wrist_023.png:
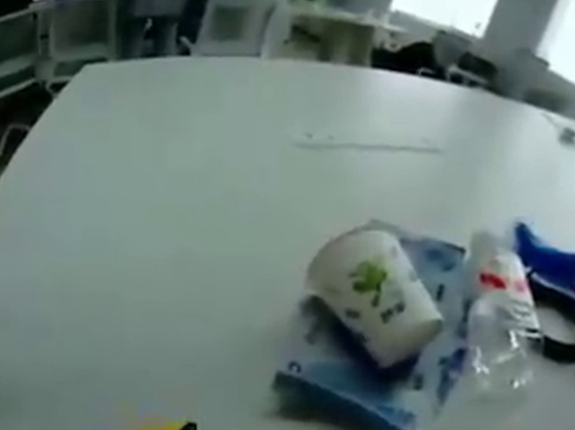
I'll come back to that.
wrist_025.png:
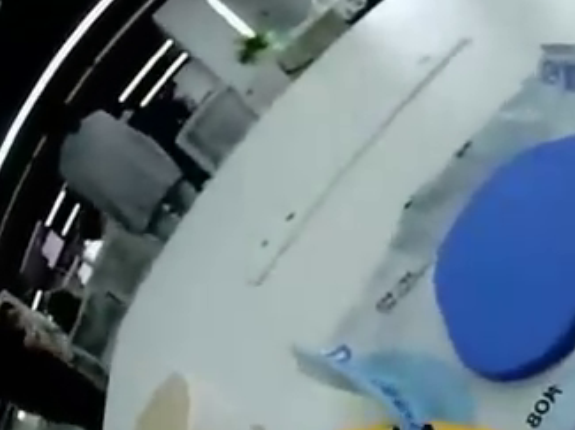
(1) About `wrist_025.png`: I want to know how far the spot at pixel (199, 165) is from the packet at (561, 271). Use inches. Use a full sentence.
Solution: The vector from the spot at pixel (199, 165) to the packet at (561, 271) has a length of 79.7 inches.
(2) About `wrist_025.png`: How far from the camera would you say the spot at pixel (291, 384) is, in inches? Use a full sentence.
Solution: The estimated depth of the spot at pixel (291, 384) from the camera is 7.6 inches.
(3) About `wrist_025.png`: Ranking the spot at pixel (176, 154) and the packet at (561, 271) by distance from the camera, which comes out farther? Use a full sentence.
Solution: In terms of distance to the camera, between the spot at pixel (176, 154) and the packet at (561, 271) the larger belongs to the spot at pixel (176, 154).
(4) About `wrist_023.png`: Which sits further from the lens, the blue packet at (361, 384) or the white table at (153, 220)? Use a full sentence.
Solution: Of the white table at (153, 220) and the blue packet at (361, 384), the one with the larger depth is the white table.
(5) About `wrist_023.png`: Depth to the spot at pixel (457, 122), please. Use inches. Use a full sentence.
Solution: The estimated depth of the spot at pixel (457, 122) from the camera is 31.7 inches.
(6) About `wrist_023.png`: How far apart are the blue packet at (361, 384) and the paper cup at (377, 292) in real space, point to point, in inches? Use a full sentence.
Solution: The vector from the blue packet at (361, 384) to the paper cup at (377, 292) has a length of 2.6 inches.
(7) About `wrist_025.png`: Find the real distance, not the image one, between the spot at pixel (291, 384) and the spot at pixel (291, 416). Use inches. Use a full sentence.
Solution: The real-world distance between the spot at pixel (291, 384) and the spot at pixel (291, 416) is approximately 0.8 inches.
